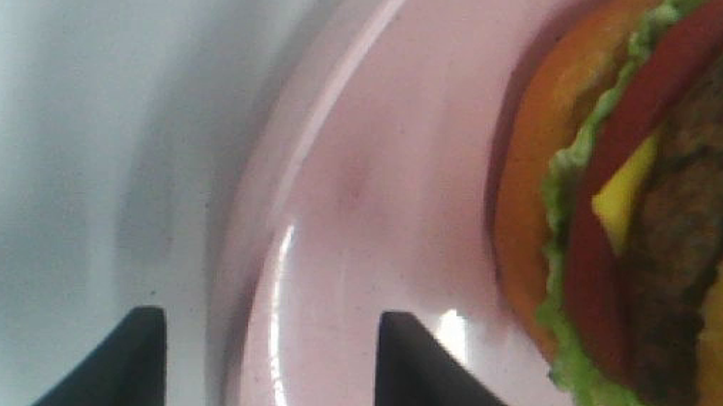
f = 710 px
offset fingertips→the plate near (362, 203), gripper frame, all three axes
Give it in cm. Answer: right by 1.9cm, up by 1.2cm, forward by 4.0cm
Give the horizontal offset in the image from the fingertips to the burger near (616, 198). Give it in cm. Answer: right by 6.7cm
Estimate the distance from the camera to the burger near (616, 198). Give it in cm. Answer: 14.1cm
